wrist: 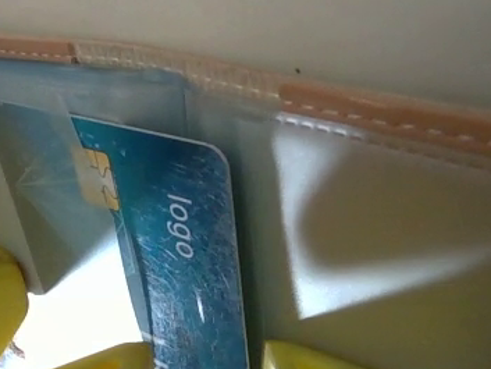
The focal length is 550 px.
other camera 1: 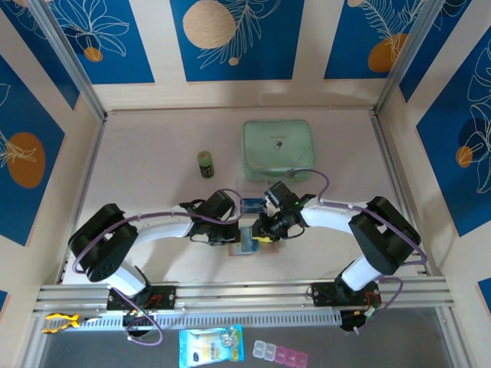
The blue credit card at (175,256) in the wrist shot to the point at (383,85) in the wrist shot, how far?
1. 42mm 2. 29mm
1. 42mm

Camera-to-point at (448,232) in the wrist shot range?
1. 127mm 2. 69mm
2. 69mm

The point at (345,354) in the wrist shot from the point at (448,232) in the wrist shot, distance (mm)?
29mm.

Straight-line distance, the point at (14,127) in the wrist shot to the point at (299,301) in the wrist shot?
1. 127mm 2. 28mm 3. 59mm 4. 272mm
3. 59mm

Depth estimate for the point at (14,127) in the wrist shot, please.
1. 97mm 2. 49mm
1. 97mm

